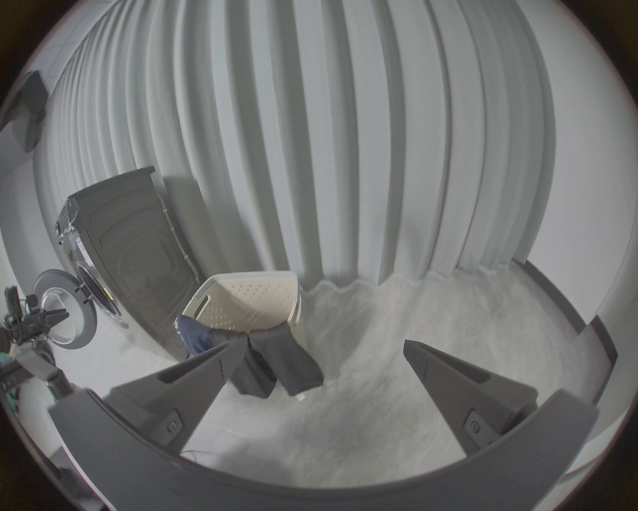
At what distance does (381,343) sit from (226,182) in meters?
1.05

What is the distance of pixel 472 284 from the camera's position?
863 millimetres

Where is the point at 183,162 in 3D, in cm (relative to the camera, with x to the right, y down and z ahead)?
(-69.4, -47.2, 67.3)

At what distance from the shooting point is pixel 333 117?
1.781 feet

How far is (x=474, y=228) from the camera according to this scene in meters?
0.77

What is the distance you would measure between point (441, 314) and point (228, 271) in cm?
127.6

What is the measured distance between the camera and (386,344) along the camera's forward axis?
0.67m

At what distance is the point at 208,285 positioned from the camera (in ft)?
1.98

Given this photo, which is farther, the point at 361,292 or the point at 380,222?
the point at 361,292

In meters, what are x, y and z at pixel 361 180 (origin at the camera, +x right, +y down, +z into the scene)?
(0.190, -0.339, 0.734)

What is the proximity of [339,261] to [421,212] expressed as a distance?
0.48 meters

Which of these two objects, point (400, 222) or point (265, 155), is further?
point (400, 222)

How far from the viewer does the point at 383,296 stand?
923 millimetres

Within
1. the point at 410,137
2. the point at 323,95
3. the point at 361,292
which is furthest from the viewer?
the point at 361,292

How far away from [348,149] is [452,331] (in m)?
0.95

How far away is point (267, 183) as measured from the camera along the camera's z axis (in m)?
0.74

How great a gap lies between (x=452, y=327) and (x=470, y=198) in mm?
645

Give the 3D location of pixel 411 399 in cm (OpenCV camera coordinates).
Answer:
(33.3, 52.2, 45.9)

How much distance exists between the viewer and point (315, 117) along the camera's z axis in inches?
22.91

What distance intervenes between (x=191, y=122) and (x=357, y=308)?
1.20 m

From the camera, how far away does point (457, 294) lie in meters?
0.83

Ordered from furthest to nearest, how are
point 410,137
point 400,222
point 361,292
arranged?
point 361,292, point 400,222, point 410,137

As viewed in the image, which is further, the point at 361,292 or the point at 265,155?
the point at 361,292
